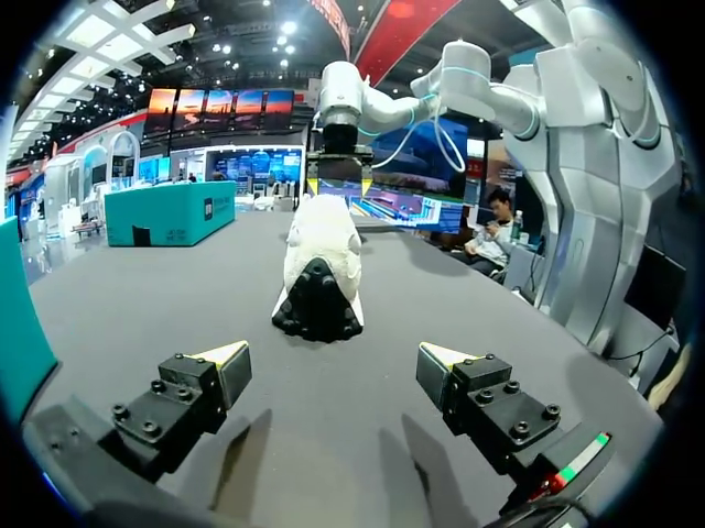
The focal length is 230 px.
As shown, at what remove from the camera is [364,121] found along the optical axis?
20.30 inches

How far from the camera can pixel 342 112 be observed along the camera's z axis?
0.40 m

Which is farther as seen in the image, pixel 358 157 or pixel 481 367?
pixel 358 157

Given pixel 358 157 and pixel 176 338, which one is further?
pixel 358 157

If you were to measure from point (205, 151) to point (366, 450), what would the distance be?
21.688 feet

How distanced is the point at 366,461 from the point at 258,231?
0.61 meters

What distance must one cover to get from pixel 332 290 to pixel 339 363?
2.39 inches

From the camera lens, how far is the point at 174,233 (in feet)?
1.36

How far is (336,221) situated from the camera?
0.631ft

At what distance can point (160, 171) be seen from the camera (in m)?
4.37

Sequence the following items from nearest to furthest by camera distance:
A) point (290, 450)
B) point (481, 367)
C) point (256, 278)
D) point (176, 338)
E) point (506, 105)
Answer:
point (481, 367), point (290, 450), point (176, 338), point (256, 278), point (506, 105)

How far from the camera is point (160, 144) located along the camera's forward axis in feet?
13.79

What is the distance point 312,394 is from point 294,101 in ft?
21.58

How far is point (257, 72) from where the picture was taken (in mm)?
4259

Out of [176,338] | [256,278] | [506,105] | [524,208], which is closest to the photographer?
[176,338]

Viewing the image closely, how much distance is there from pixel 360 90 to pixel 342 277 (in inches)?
19.39

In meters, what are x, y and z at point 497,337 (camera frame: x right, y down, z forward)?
(0.175, 0.085, 0.216)

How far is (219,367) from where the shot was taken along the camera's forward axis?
73 millimetres

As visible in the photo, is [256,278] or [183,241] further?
[183,241]

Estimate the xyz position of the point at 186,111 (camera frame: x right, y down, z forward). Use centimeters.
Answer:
(-422.7, -406.8, 416.2)

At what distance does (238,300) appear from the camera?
0.841 feet

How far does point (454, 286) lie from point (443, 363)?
0.31m

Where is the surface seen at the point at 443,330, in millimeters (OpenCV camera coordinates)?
(108, 74, 233)
